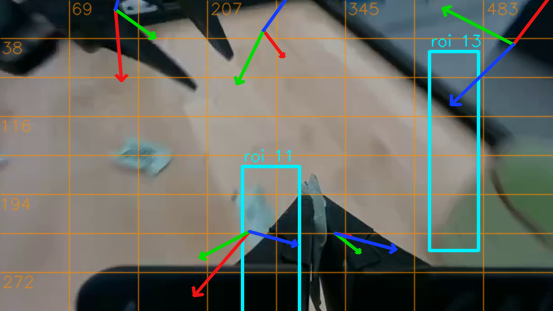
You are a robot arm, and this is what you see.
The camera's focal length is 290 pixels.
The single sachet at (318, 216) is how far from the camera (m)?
0.087
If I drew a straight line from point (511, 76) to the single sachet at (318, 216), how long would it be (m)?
2.425
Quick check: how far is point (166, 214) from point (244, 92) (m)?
0.181
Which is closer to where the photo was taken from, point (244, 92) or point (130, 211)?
point (130, 211)
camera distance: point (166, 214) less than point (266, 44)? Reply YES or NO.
YES
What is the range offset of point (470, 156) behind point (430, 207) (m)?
0.044
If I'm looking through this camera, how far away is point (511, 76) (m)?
1.878
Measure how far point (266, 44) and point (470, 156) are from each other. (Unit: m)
0.314
